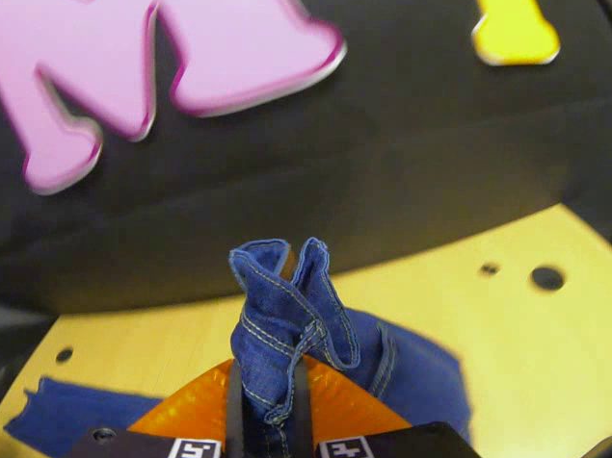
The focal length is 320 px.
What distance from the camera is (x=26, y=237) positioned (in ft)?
1.002

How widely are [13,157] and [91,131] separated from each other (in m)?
0.126

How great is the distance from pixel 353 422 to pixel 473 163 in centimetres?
35.9

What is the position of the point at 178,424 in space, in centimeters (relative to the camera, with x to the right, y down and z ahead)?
(-3.4, 6.7, 6.8)

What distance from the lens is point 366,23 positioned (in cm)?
21.4

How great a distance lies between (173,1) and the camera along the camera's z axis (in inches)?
6.42

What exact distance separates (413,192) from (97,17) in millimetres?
389

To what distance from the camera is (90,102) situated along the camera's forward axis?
0.206 meters

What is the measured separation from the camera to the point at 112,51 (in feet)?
0.591

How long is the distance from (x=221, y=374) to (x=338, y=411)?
5.0cm

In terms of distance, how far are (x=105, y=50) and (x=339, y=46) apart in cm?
20.4

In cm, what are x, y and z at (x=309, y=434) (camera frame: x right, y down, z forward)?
(0.4, 6.5, 6.9)

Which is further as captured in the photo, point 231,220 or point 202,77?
point 231,220

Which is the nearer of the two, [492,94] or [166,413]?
[166,413]

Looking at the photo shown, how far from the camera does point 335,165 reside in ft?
1.025

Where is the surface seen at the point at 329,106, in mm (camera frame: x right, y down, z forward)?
(25, -129, 266)

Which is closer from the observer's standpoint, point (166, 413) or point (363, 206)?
point (166, 413)

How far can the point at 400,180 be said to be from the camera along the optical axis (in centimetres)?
33.8

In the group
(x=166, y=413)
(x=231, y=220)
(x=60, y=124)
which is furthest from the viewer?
(x=231, y=220)

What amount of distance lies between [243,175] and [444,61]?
0.828 feet

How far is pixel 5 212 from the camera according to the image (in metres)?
0.267

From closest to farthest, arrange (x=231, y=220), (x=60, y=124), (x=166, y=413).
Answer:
1. (x=166, y=413)
2. (x=60, y=124)
3. (x=231, y=220)

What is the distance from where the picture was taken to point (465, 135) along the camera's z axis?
0.308 metres
